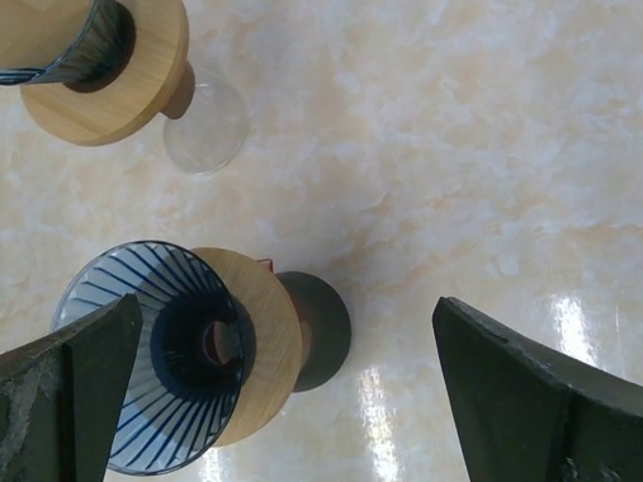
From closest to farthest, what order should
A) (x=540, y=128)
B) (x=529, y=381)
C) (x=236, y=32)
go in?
1. (x=529, y=381)
2. (x=540, y=128)
3. (x=236, y=32)

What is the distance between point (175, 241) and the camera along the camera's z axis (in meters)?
0.43

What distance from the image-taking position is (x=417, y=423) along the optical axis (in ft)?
1.16

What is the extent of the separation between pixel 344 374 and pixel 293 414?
0.05 meters

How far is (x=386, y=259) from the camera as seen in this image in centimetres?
37.5

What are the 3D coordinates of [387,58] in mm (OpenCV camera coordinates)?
(52, -145, 397)

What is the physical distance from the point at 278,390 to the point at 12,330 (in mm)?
357

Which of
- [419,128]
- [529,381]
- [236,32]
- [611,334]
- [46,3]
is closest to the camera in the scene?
[529,381]

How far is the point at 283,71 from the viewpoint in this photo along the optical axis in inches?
16.58

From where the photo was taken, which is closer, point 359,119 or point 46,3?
point 46,3

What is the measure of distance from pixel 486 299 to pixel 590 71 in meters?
0.18

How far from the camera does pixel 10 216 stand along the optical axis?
0.48 meters

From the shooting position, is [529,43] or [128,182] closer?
[529,43]

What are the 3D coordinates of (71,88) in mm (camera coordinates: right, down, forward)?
(-152, -93, 294)

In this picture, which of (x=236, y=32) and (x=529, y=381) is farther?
(x=236, y=32)

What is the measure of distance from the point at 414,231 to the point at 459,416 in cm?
25.0

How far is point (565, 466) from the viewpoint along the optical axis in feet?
0.27

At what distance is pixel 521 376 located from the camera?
0.316 ft

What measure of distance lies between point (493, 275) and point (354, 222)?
10.8 cm

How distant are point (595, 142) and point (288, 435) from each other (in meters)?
0.30

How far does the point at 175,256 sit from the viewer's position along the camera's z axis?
20.9cm

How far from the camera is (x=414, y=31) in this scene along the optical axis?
39.5 cm

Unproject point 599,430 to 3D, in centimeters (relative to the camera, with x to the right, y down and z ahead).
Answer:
(4.0, 2.7, 7.3)
